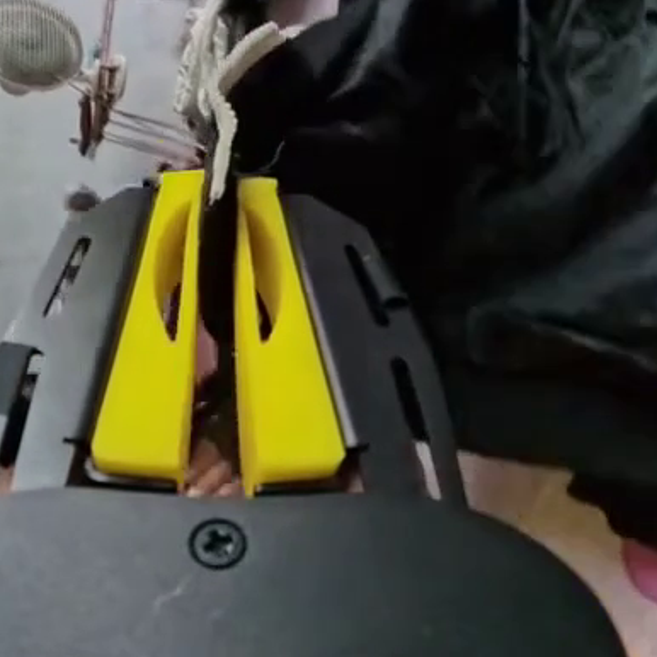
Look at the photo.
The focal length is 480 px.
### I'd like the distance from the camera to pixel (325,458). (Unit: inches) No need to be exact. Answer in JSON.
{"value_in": 3}

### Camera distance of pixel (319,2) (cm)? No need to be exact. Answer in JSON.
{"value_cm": 69}

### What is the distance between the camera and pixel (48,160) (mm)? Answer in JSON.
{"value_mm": 1480}

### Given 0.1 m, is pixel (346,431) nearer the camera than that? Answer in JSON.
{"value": true}

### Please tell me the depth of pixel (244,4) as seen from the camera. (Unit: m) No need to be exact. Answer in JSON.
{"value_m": 0.88}

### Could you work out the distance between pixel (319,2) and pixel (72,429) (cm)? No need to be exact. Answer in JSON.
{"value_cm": 84}

